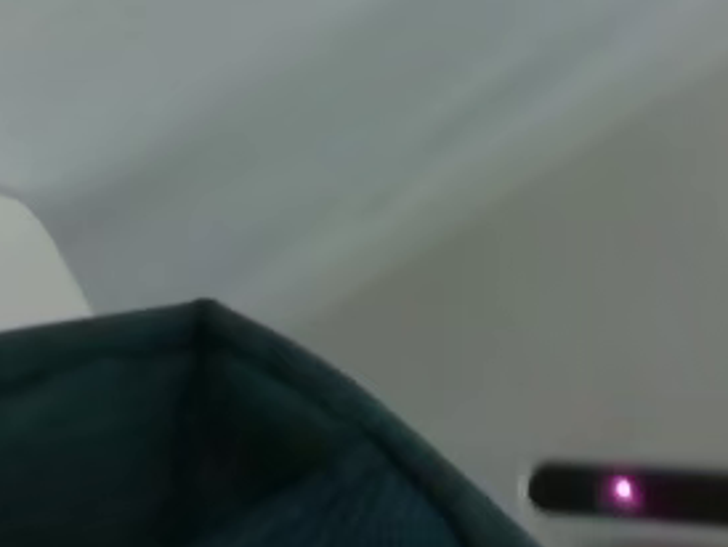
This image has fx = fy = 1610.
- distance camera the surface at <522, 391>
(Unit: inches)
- around 60.6 in
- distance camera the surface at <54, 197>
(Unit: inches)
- around 36.2 in
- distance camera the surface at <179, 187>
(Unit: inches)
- around 39.9 in
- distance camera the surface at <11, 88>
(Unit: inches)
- around 29.6 in
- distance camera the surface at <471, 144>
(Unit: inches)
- around 50.8 in
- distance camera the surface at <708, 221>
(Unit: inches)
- around 59.3 in
